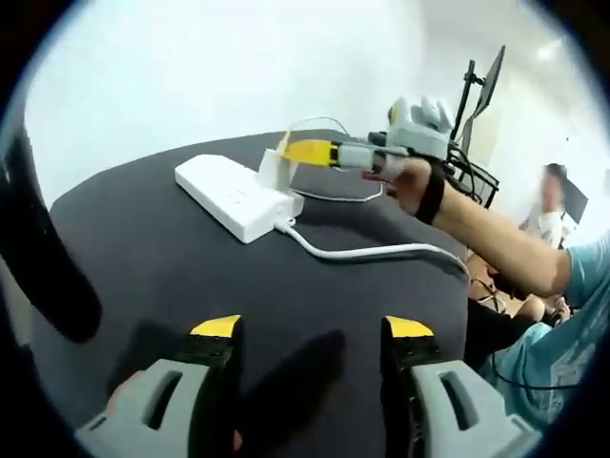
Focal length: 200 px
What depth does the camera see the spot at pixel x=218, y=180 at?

244 mm

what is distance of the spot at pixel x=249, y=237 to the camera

206 mm

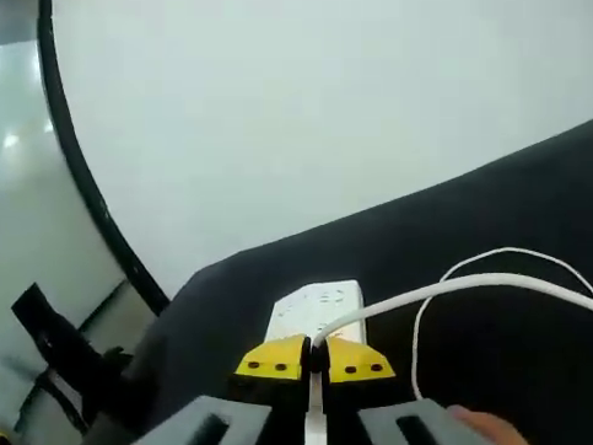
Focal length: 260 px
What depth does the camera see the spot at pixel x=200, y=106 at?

444 mm

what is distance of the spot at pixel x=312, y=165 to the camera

461 mm

